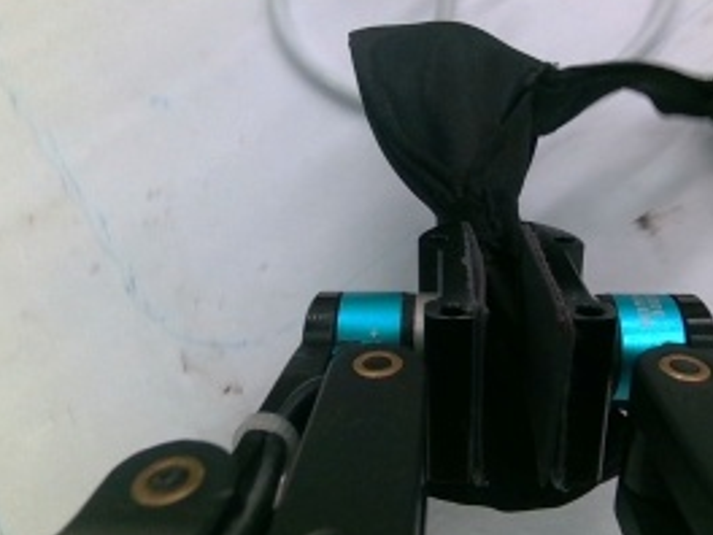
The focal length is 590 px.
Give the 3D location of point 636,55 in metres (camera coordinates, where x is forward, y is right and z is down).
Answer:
(0.168, 0.086, -0.065)

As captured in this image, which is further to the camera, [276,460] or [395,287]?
[395,287]

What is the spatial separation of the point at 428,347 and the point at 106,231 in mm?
136

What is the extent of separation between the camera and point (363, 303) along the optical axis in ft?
0.294

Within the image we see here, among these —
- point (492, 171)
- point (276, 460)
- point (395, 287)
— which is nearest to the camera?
point (276, 460)

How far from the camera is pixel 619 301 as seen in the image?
8.3 centimetres

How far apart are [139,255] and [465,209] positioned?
114 mm

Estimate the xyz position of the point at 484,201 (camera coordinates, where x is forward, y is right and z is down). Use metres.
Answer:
(0.101, 0.023, -0.012)

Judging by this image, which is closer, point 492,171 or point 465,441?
point 465,441

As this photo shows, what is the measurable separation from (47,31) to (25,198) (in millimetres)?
71

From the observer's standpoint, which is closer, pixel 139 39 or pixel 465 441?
pixel 465 441

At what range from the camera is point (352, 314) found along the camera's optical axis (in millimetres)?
89

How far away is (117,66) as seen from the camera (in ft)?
0.695

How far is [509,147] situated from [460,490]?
0.198 ft

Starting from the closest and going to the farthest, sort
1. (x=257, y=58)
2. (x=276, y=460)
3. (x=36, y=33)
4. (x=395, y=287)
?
(x=276, y=460) → (x=395, y=287) → (x=257, y=58) → (x=36, y=33)

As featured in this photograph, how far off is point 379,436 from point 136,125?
0.168 metres

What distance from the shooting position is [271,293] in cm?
16.6

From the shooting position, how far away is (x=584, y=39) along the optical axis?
176 millimetres

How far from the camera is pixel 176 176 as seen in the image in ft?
0.617

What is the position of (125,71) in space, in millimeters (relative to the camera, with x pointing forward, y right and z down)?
(210, -78, -67)

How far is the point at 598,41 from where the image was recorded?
17.5 centimetres

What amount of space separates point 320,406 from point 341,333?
0.86 inches

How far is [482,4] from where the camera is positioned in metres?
0.190
